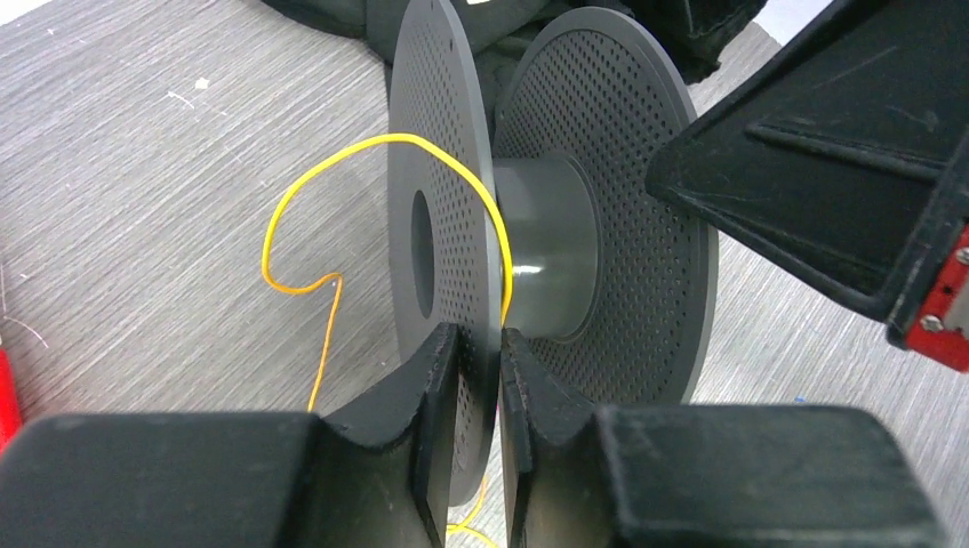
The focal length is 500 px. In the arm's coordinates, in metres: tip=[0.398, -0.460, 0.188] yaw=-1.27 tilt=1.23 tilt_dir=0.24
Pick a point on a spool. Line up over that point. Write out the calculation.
Spool: pixel (614, 254)
Where the gripper would land: (476, 336)
Gap right in the picture: about 0.047 m
Gap up in the picture: about 0.031 m
Picture right, in the arm's axes = (cos(yaw), sin(yaw)) = (cos(-1.27), sin(-1.27)) = (0.296, -0.955)
Picture up, in the arm's axes = (-sin(yaw), cos(yaw)) = (0.955, 0.296)
Move = gap right * picture right + gap up * picture up = 0.047 * (0.296, -0.955) + 0.031 * (0.955, 0.296) = (0.044, -0.036) m
Target = tip + move = (0.398, -0.460) + (0.044, -0.036) = (0.442, -0.496) m
Distance to move = sqrt(0.044^2 + (-0.036)^2) = 0.057 m
Lined up before the move (within 0.02 m)? 0.057 >= 0.02, so no
